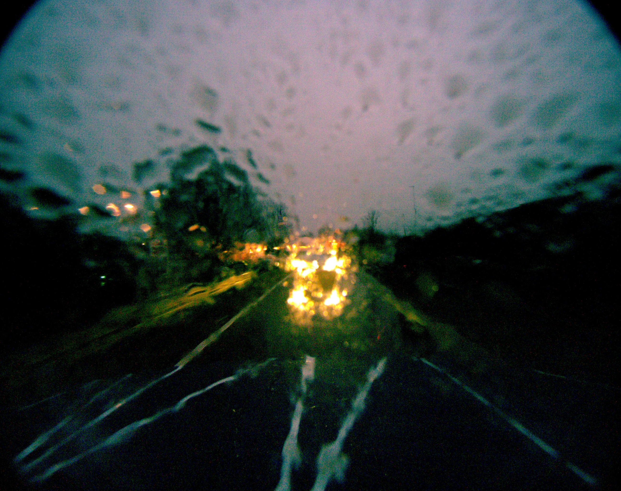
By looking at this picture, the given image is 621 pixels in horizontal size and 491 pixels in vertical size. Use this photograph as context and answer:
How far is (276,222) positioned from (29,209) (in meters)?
20.2

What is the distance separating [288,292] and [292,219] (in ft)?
51.1

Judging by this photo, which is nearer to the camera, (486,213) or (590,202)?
(590,202)

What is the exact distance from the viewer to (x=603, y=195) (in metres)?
8.49

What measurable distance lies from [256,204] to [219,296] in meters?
7.17

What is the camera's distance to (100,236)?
3.61 m

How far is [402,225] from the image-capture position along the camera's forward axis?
53376 mm

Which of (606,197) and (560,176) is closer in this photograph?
(606,197)

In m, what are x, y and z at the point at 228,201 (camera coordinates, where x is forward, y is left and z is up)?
(11.16, 4.24, 2.35)

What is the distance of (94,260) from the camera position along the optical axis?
163 inches

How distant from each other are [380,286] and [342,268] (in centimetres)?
4970

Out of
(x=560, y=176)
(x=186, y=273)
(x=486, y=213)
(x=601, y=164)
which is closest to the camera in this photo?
(x=486, y=213)

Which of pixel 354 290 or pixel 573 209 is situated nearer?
pixel 354 290

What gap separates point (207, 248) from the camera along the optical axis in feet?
37.2

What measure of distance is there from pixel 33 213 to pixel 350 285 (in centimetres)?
849

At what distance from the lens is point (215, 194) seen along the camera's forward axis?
387 inches

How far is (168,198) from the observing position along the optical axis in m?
9.25

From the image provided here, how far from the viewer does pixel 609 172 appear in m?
36.6

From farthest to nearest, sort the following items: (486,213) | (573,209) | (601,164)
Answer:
(601,164) → (486,213) → (573,209)

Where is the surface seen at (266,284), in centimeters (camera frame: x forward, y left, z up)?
(1000, 209, -169)

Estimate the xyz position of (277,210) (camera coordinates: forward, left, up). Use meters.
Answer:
(24.60, 3.91, 4.21)

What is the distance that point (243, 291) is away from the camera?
28.1 ft

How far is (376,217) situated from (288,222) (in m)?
11.0
